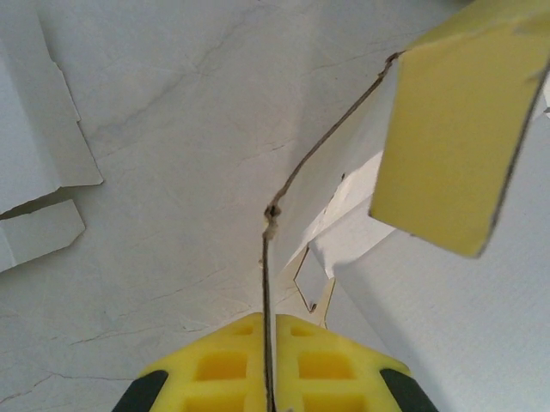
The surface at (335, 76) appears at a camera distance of 22.3 centimetres.
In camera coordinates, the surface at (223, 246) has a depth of 19.3 centimetres.
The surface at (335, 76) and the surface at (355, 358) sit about 19.7 centimetres from each other.
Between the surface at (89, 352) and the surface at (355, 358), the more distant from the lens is the surface at (89, 352).
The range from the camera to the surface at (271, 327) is 8.1 centimetres.
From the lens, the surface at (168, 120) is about 20.6 centimetres away.
